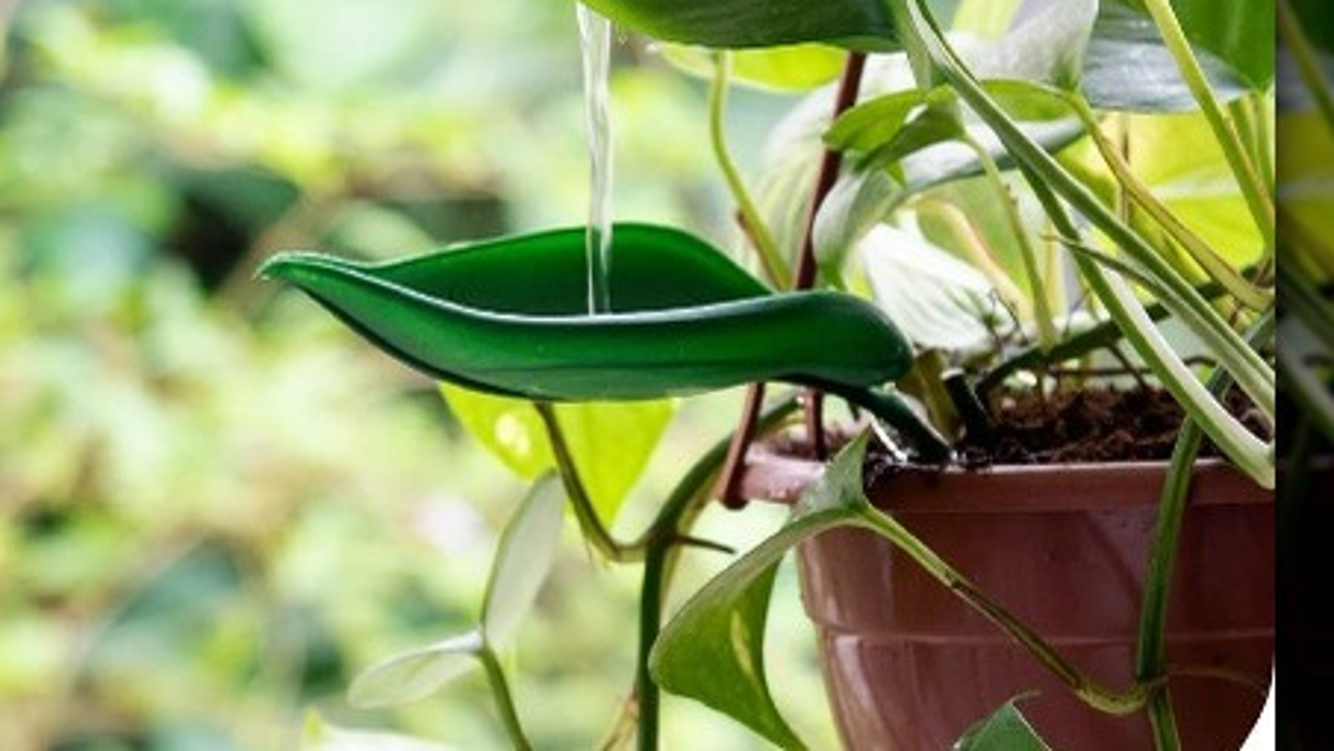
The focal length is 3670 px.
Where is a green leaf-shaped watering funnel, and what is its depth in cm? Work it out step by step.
Pixel: (616, 348)
Opposite edges: (263, 272), (905, 343)
Apparent size = sqrt((905 - 263)^2 + (343 - 272)^2) = 646 px
Actual size: about 9.2 cm
Depth = focal length * actual size / apparent size = 3670 * 9.2 / 646 = 52.3 cm
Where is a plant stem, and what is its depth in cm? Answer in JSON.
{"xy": [1120, 237], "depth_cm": 52.9}
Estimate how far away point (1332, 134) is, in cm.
42.4
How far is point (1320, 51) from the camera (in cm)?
42.5
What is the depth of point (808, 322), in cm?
52.5
